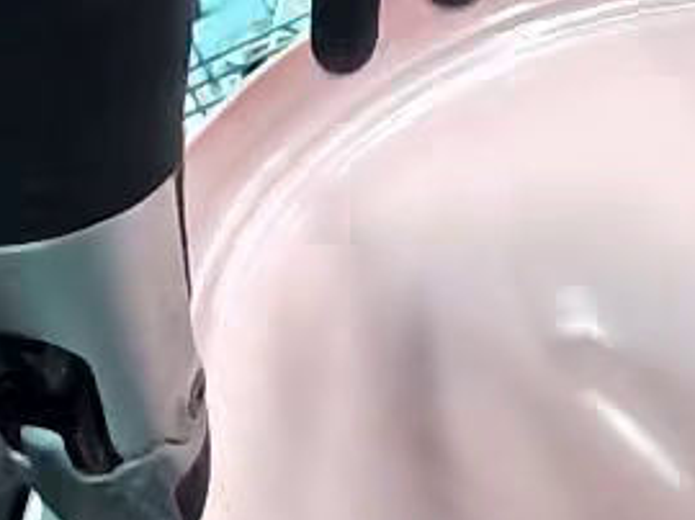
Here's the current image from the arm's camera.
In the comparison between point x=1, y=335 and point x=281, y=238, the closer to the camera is point x=1, y=335.
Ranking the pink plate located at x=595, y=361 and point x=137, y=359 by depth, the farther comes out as the pink plate located at x=595, y=361.
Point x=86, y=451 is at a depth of 6.9 cm.
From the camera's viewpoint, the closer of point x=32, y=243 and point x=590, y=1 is point x=32, y=243.
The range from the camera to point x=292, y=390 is 15.8 cm.
